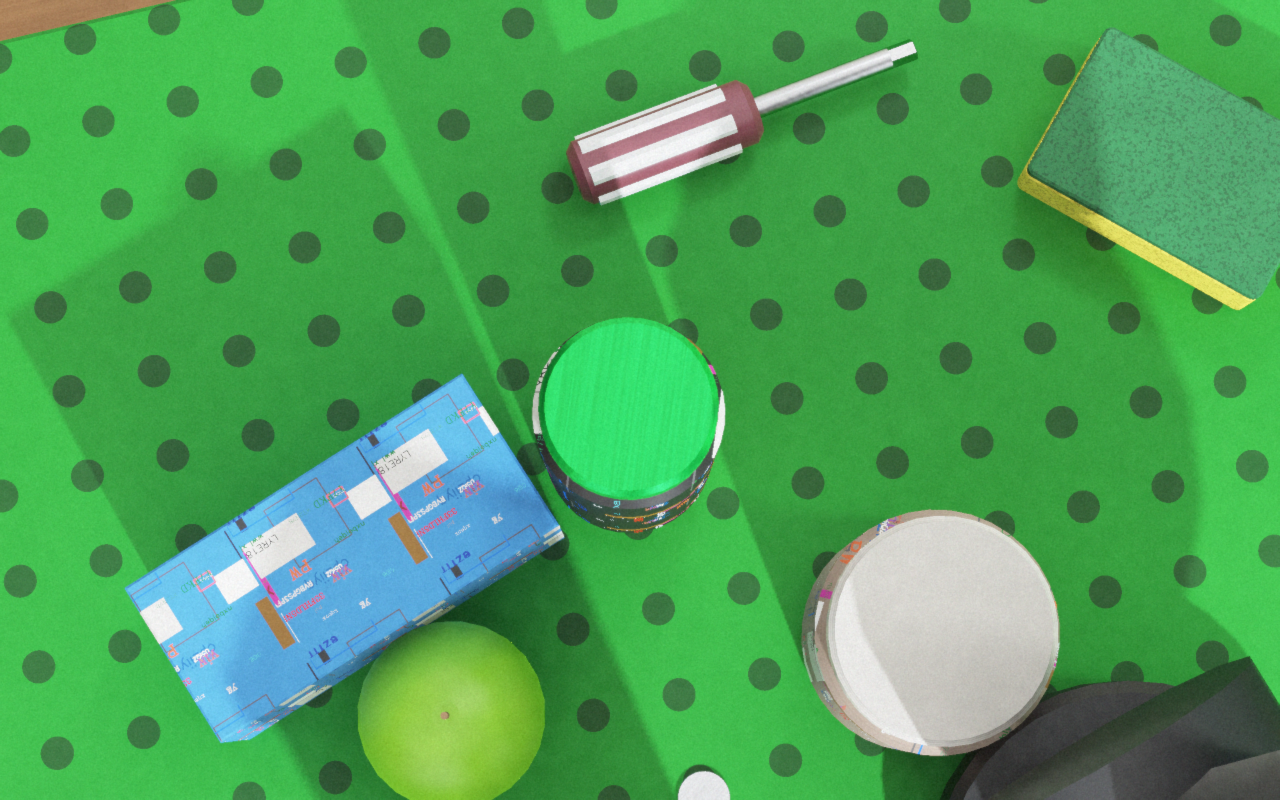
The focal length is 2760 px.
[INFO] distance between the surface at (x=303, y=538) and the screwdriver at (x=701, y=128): 20.7 centimeters.
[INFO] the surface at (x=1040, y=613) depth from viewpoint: 89.9 centimeters.
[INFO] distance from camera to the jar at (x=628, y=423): 84.9 centimeters.
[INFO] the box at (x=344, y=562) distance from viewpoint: 92.5 centimeters.
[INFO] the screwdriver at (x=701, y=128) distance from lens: 98.9 centimeters.
